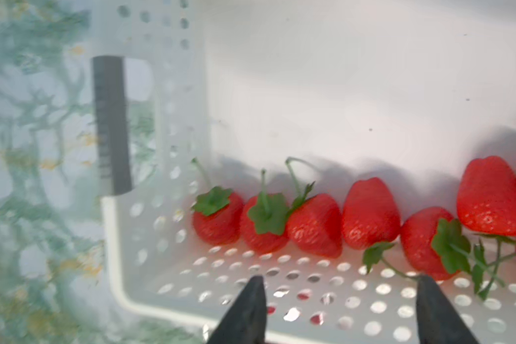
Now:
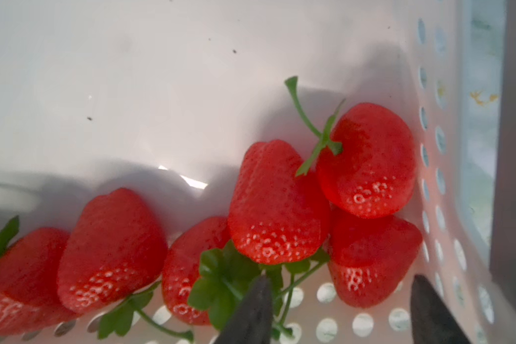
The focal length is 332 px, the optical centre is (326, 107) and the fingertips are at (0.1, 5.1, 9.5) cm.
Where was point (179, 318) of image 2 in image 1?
[415, 262]
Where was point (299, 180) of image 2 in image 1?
[513, 181]
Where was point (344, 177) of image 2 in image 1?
out of view
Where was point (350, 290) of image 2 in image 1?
out of view
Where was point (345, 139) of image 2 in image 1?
out of view
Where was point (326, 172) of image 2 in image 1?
out of view
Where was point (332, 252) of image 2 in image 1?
out of view
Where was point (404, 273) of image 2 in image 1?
out of view
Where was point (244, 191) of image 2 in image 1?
[471, 182]
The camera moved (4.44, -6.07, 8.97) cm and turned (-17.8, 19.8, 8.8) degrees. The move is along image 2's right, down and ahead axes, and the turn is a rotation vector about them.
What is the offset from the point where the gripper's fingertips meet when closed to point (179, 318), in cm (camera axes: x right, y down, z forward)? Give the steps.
Same point in image 1: (415, 262)
Lens distortion: small
Corrected for the turn = (415, 262) rotated by (17.8, -19.8, -8.8) degrees = (308, 140)
Shift in y = 140 − 318 = -178 px
Pixels from centre = 140 − 107 = 33 px
Depth = (focal length × move down − pixels from centre × move ahead) ÷ shift = (332 × (-6.07) − 33 × 8.97) ÷ (-178) = (-2015.24 − 296.01) ÷ (-178) = -2311.25 ÷ (-178) = 13.0 cm
Right of the camera ≈ -5.8 cm
Down from the camera ≈ 7.7 cm
From the fingertips = (right, down, depth) − fingertips = (-5.8, 7.7, 13.0) − (0.1, 5.1, 9.5) = (-5.9, 2.6, 3.5) cm
Would the fingertips close on that exact spot? no
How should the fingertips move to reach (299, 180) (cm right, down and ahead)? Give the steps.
Same point in image 1: (513, 181)
Lens distortion: small
Corrected for the turn = (513, 181) rotated by (17.8, -19.8, -8.8) degrees = (381, 56)
Shift in y = 56 − 180 = -124 px
Pixels from centre = 56 − 107 = -51 px
Depth = (focal length × move down − pixels from centre × move ahead) ÷ shift = (332 × (-6.07) − (-51) × 8.97) ÷ (-124) = (-2015.24 − (-457.47)) ÷ (-124) = -1557.77 ÷ (-124) = 12.6 cm
Right of the camera ≈ -1.0 cm
Down from the camera ≈ 2.6 cm
From the fingertips = (right, down, depth) − fingertips = (-1.0, 2.6, 12.6) − (0.1, 5.1, 9.5) = (-1.1, -2.5, 3.1) cm
Would the fingertips close on that exact spot? no
